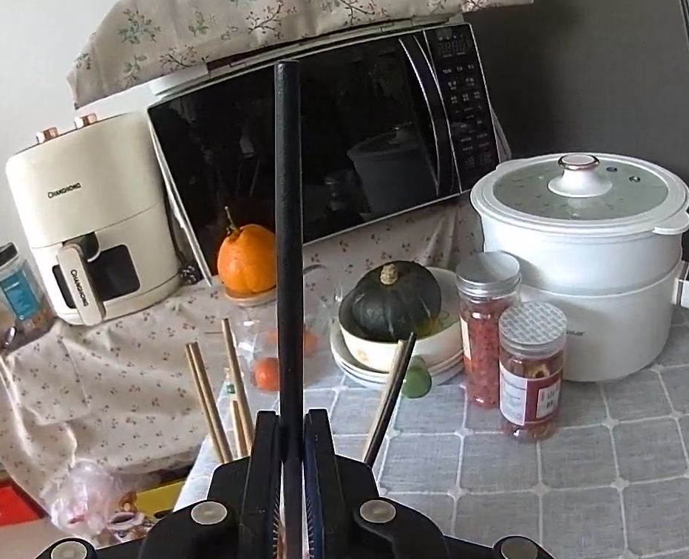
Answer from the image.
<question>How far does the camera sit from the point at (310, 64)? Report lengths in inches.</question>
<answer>20.2 inches.</answer>
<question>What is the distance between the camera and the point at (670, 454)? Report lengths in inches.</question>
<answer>12.0 inches.</answer>
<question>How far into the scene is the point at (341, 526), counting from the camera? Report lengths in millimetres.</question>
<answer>74 millimetres.</answer>
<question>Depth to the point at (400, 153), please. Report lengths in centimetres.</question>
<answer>59.5 centimetres.</answer>
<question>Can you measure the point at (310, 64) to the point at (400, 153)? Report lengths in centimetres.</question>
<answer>16.9 centimetres.</answer>
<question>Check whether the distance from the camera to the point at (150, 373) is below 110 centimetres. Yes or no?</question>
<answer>Yes.</answer>
